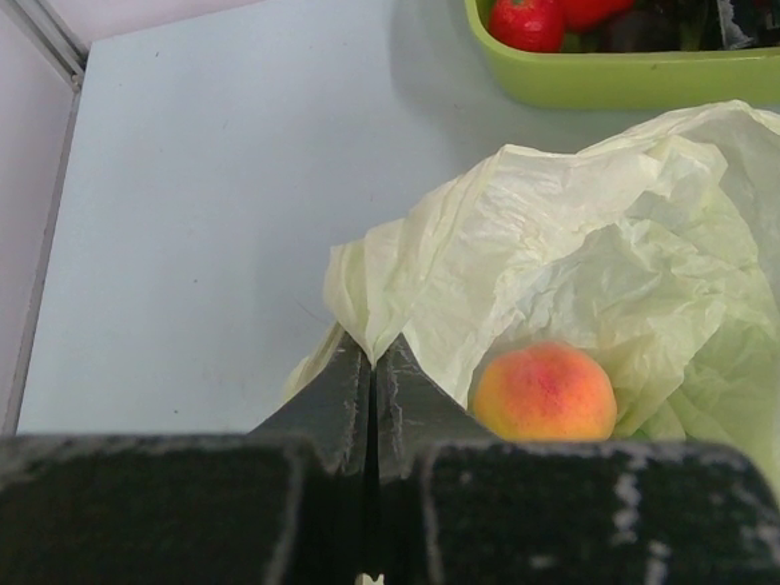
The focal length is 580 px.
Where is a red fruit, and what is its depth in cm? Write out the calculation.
Pixel: (526, 20)
Edge pixels: (492, 11), (563, 23)
Apparent size = √((563 - 492)² + (23 - 11)²) = 72 px
Real size ≈ 6.0 cm
Distance = focal length · real size / apparent size = 580 · 6.0 / 72 = 48.3 cm
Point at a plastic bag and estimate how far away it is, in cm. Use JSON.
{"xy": [684, 250], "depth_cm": 32.1}
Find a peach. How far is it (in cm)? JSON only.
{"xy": [542, 397], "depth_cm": 31.0}
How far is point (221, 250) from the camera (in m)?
0.486
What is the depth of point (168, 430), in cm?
42.1
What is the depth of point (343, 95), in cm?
54.2
